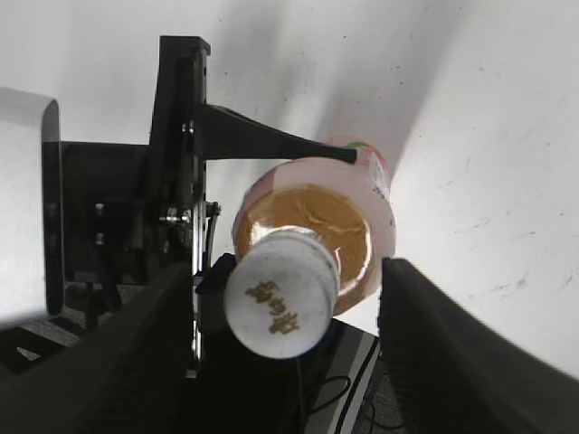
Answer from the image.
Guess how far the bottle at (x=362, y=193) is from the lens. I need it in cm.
15.6

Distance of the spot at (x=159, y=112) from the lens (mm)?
191

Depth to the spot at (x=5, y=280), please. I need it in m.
0.127

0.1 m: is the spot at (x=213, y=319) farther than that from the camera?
yes

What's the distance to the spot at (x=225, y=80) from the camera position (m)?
0.330

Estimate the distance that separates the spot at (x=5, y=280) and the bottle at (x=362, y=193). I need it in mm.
113

